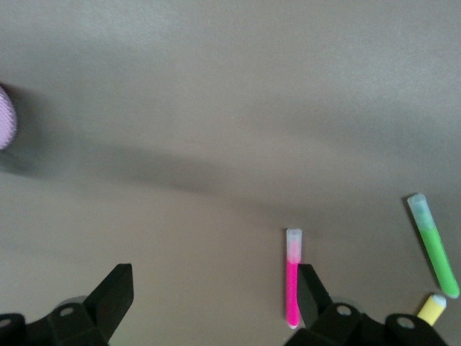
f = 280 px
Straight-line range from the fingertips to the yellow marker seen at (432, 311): 29.0 cm.
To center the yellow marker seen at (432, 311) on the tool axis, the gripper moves 23.4 cm to the right and 10.1 cm down.
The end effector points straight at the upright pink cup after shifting 20.5 cm to the left and 10.7 cm up.
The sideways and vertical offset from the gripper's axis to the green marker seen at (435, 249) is 21.8 cm to the right and 2.3 cm down.
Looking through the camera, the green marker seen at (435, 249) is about 28.4 cm away.
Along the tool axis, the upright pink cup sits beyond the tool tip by 10.6 cm.
